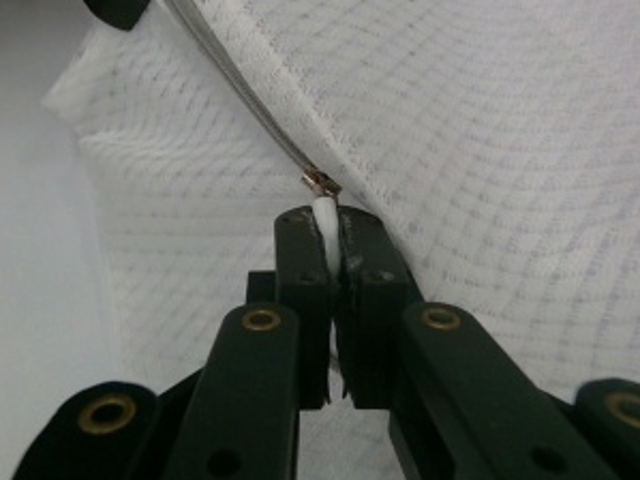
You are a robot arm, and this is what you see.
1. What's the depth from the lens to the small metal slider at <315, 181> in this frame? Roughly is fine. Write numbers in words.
one hundred fourteen millimetres
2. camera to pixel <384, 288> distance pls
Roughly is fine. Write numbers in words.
seventy-six millimetres
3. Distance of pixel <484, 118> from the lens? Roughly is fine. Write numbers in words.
one hundred forty-five millimetres
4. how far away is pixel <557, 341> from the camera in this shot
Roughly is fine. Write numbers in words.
one hundred seventeen millimetres
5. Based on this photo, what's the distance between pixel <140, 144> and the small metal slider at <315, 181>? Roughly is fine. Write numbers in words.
ninety-two millimetres
